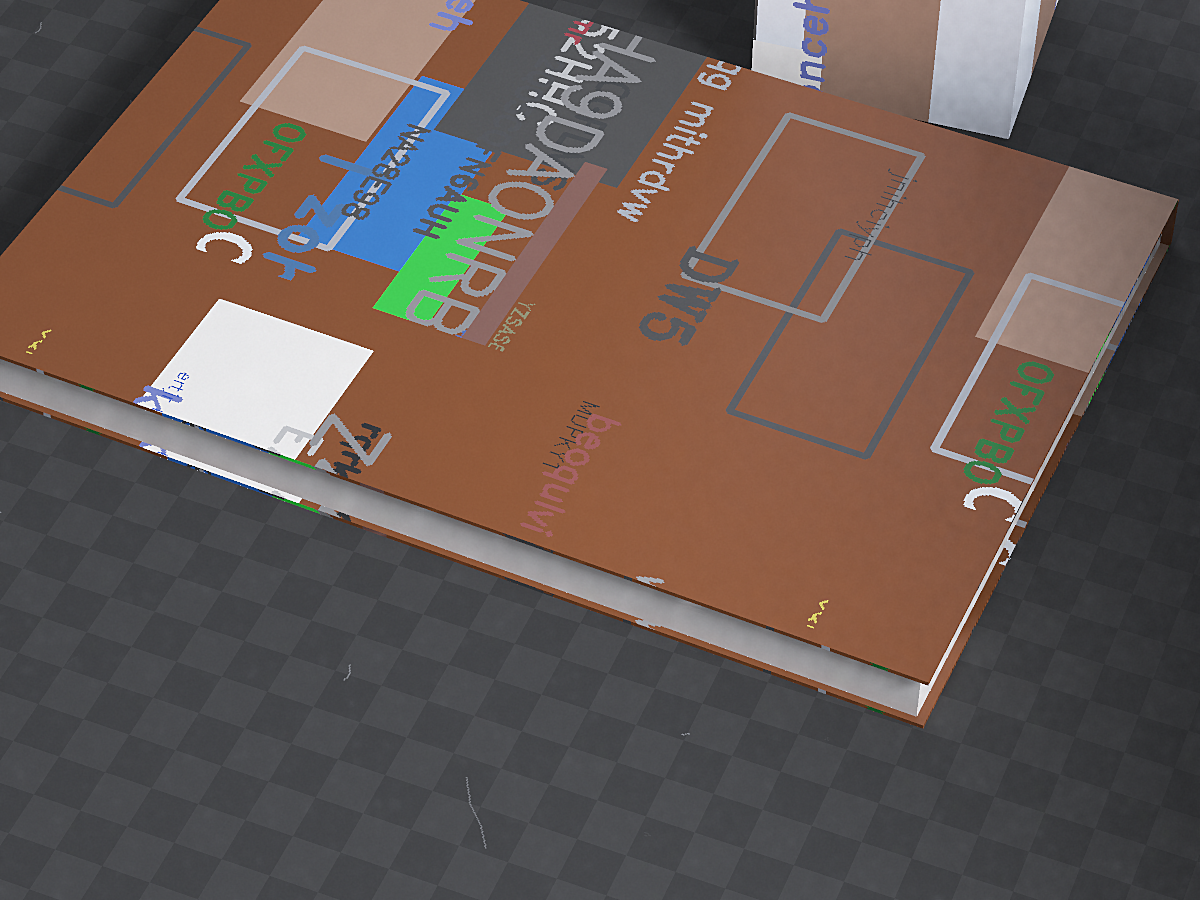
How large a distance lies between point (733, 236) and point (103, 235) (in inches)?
5.39

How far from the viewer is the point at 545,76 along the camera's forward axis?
2.565 feet

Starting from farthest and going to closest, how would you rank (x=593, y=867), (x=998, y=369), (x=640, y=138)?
1. (x=640, y=138)
2. (x=998, y=369)
3. (x=593, y=867)

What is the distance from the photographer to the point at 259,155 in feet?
2.501

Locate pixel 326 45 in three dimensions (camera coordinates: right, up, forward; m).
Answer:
(-0.063, 0.093, 0.789)

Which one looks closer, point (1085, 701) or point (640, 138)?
point (1085, 701)

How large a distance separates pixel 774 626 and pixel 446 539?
0.240 ft

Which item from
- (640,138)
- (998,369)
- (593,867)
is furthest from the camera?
(640,138)

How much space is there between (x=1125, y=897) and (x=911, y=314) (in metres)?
0.146

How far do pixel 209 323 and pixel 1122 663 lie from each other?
20.4cm

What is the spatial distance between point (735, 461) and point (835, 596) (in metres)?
0.041

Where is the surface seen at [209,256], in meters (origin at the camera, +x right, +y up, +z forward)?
(-0.084, 0.042, 0.740)

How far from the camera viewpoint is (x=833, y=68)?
79.0cm

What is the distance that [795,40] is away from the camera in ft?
2.583

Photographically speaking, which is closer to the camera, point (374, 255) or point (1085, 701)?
point (1085, 701)

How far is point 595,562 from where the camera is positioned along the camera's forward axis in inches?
26.76

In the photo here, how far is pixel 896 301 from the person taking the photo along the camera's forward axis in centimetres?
73.2

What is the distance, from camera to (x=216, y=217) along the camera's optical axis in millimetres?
748

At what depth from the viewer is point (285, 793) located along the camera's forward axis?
2.156ft

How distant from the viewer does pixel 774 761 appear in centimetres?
66.3

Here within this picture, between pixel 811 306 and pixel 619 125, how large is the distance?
0.071 metres

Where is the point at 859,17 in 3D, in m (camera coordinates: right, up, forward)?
(0.059, 0.098, 0.777)
